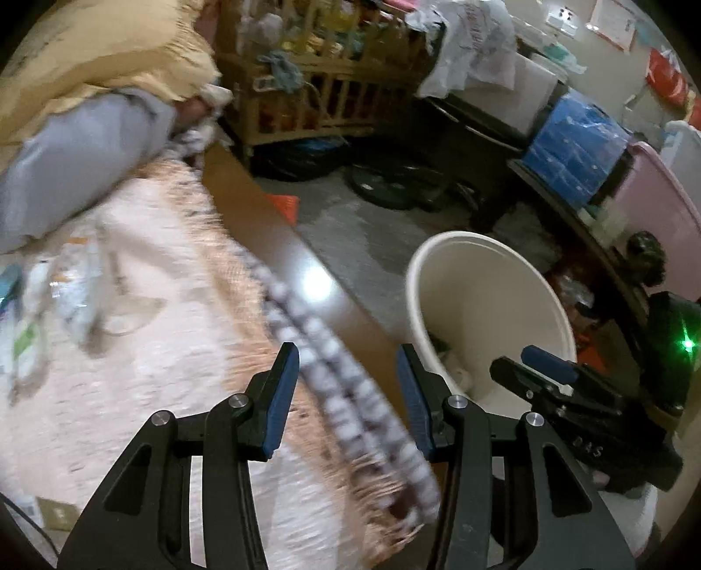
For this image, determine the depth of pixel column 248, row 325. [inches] Approximately 7.2 in.
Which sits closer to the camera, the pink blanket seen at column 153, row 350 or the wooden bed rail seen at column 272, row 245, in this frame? The pink blanket.
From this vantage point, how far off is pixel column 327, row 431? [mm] Approximately 151 mm.
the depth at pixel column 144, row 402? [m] Approximately 0.140 m.
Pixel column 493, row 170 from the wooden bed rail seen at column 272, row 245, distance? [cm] Approximately 124.5 cm.
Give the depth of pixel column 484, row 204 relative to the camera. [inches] Approximately 36.3 in.
